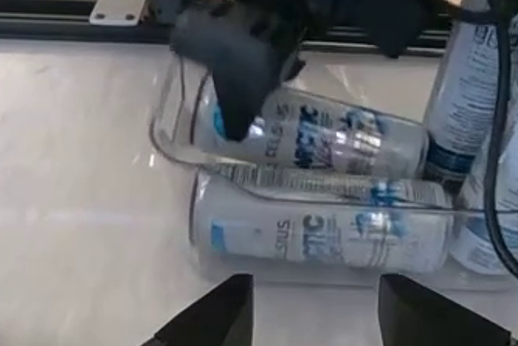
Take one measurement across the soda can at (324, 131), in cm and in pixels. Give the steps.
True size ~ 14.6 cm
Opposite edges: (194, 117), (427, 142)
Size in pixels = sqrt((427 - 194)**2 + (142 - 117)**2) = 234 px
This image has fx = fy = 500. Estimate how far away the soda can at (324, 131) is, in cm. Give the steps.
Depth = focal length * true size / size in pixels = 500 * 14.6 / 234 = 31.2 cm
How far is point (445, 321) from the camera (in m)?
0.080
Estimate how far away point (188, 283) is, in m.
0.328
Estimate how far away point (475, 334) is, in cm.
7.5
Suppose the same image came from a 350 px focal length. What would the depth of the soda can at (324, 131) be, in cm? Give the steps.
Depth = focal length * true size / size in pixels = 350 * 14.6 / 234 = 21.8 cm
